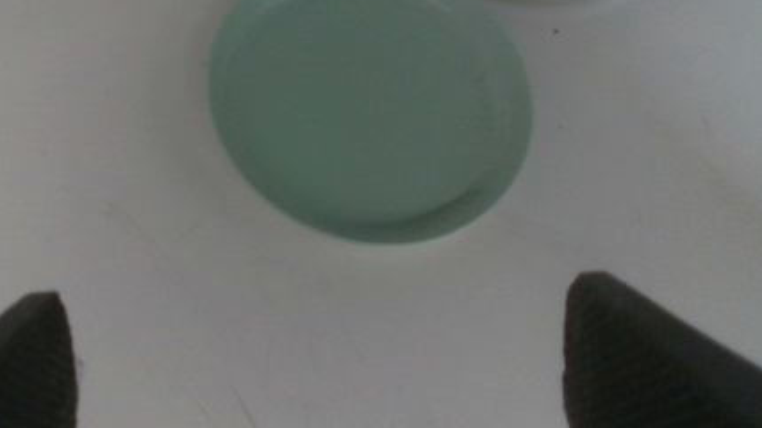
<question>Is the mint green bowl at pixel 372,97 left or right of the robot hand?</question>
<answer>right</answer>
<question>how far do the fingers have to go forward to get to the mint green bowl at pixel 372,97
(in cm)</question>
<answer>34.0</answer>
